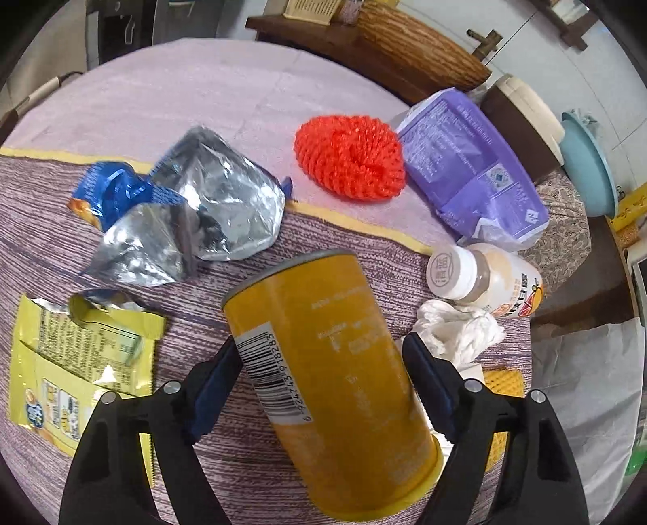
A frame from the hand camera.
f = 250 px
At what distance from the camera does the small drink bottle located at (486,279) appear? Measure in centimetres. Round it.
~15 cm
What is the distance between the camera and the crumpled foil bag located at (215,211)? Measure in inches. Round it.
~4 in
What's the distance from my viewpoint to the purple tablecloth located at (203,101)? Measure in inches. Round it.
~7 in
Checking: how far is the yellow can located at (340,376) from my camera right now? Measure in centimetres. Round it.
~8 cm
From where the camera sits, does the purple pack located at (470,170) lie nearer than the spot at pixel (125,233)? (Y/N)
N
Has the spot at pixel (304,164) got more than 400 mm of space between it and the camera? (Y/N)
N
